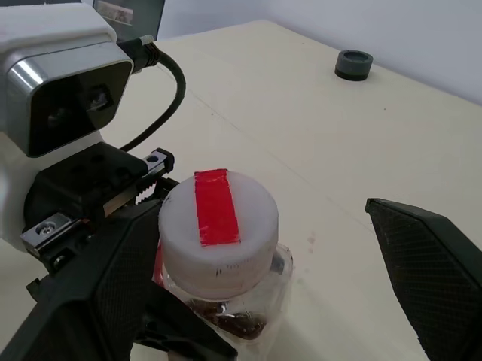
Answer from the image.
Can you estimate how wide the red tape strip at 216,213 actually is?
0.5 in.
Calculate the distance from the bottle at 235,282 to the cap at 220,271.
0.3 in.
